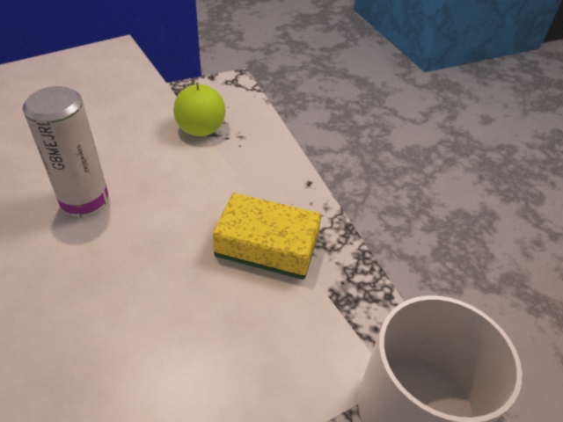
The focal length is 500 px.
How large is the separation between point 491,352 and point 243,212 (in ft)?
0.807

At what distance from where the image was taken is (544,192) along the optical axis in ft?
4.869

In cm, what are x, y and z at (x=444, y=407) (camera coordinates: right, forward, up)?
(12.7, 40.2, -15.4)

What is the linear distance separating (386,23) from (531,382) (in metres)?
1.482

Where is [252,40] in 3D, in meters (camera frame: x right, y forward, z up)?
(-0.118, 2.036, 0.693)

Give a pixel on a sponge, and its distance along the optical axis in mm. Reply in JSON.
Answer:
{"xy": [266, 235], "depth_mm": 475}

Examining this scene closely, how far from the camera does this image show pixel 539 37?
6.618ft

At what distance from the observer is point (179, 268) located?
485mm

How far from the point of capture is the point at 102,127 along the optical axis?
2.078 ft

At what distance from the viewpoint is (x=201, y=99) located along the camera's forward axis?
0.589 m

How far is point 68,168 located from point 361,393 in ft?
1.091

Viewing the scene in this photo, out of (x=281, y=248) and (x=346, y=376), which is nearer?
(x=346, y=376)

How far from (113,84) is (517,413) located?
972 millimetres

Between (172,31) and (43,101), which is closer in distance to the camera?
(43,101)

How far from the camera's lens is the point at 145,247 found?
0.501 m

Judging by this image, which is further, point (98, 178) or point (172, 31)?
point (172, 31)

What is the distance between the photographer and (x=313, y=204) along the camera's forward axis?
55.7 centimetres

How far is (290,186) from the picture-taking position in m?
0.574

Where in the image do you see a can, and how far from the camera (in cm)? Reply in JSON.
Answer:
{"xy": [67, 149], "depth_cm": 45.6}
